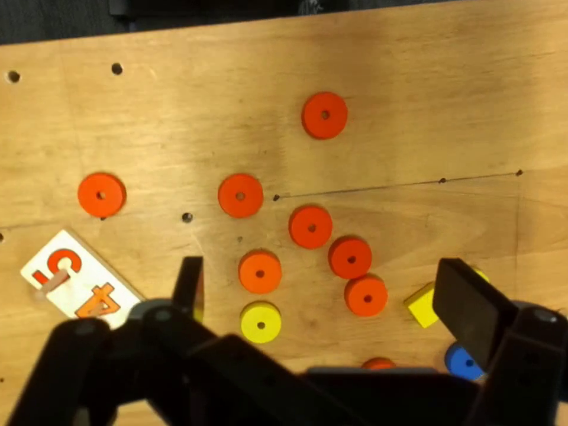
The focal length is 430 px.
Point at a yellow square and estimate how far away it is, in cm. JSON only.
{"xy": [421, 305], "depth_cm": 38.3}
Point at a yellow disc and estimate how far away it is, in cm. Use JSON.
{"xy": [261, 323], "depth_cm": 38.8}
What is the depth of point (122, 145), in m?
0.352
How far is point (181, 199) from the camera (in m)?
0.364
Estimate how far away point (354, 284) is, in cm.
37.7
